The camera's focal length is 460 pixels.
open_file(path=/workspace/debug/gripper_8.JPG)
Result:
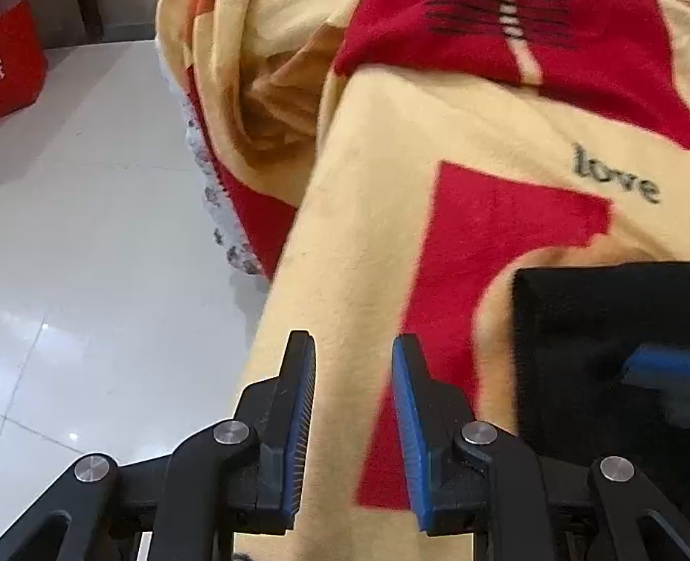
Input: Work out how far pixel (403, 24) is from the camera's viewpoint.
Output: It's about 23.7 cm away.
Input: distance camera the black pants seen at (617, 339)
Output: Roughly 14.5 cm from the viewpoint.
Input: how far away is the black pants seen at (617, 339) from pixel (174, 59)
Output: About 39.9 cm apart.
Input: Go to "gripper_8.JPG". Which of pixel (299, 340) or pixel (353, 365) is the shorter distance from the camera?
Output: I'd say pixel (299, 340).
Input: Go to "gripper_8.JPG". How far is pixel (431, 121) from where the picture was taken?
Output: Looks like 22.7 cm.
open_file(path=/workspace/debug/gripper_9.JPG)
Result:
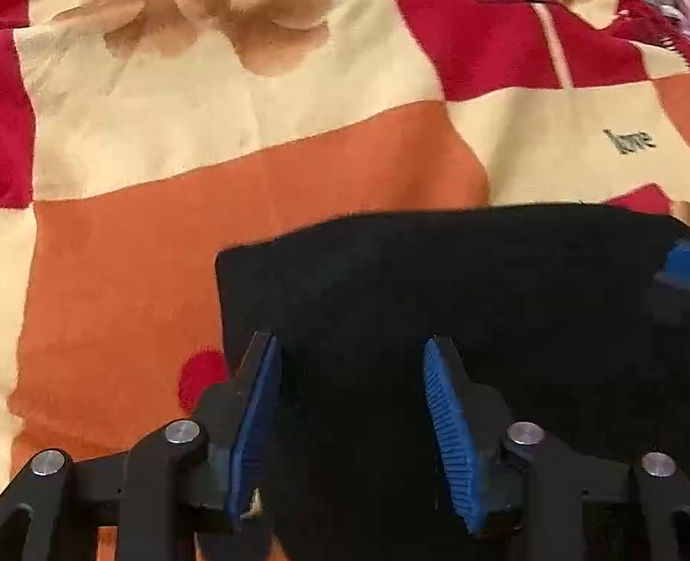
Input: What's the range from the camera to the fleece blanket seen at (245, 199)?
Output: Maybe 22.1 cm.
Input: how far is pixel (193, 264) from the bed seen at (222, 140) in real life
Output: Roughly 7.5 cm.
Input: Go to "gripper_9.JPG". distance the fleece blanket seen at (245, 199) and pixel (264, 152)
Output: ~3.1 cm
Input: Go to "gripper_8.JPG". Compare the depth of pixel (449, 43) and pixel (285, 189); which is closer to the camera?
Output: Pixel (449, 43) is nearer the lens.
